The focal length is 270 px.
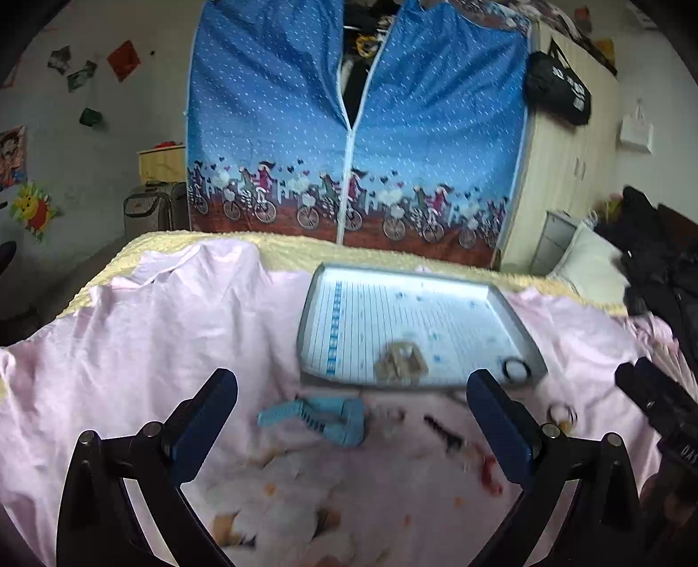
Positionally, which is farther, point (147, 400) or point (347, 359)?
point (347, 359)

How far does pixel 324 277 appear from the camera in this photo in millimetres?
484

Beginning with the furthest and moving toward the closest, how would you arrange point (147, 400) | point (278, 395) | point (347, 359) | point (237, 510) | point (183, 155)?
point (183, 155)
point (347, 359)
point (278, 395)
point (147, 400)
point (237, 510)

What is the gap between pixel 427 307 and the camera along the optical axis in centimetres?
45.2

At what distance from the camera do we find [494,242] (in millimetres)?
1185

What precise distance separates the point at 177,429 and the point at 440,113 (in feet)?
3.847

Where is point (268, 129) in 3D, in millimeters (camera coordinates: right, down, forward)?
(-323, -621, 935)

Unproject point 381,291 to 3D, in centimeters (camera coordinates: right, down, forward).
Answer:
(5.7, 1.3, 47.5)

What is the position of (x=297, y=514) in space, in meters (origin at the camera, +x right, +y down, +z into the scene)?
(-0.036, 0.161, 0.137)

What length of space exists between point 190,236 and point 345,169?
2.153ft

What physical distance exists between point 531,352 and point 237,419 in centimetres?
41.4

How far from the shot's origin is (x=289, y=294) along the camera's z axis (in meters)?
0.422

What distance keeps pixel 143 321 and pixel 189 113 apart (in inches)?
43.95

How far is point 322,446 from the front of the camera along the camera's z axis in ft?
0.736

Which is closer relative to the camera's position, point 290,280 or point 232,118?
point 290,280

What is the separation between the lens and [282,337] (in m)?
0.344

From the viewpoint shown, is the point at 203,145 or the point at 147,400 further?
the point at 203,145

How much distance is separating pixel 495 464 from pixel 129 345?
430 mm

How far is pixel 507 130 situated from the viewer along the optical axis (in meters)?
0.883

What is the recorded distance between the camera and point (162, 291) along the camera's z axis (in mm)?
328

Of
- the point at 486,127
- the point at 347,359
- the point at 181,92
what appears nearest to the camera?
the point at 347,359

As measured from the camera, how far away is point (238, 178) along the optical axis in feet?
3.393

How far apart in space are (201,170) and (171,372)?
110.0cm
